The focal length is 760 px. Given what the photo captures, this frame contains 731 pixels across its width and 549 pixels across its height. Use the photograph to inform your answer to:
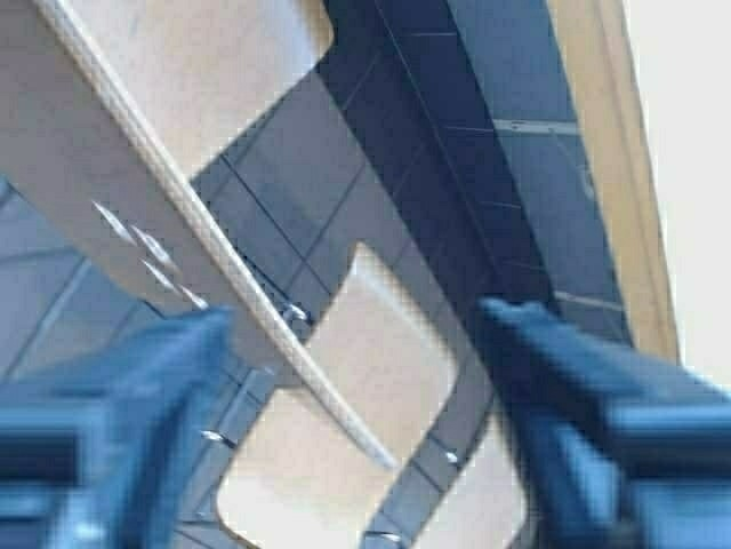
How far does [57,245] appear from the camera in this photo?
3.513 ft

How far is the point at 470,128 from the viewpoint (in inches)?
69.16

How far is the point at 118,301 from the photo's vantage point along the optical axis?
3.823 feet

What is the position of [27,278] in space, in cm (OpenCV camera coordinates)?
(-46.9, -2.2, 104.3)

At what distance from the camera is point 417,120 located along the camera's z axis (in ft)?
5.83

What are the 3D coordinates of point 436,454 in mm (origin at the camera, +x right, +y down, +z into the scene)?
(174, 403, 1896)

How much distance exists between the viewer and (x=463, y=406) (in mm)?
1986

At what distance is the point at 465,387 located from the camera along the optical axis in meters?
1.99

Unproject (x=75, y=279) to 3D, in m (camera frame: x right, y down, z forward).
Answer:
(-0.425, -0.021, 1.102)

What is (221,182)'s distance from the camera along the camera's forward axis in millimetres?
1336

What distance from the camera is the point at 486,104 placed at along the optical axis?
1663mm

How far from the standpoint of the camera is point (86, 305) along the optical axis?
112.4 cm
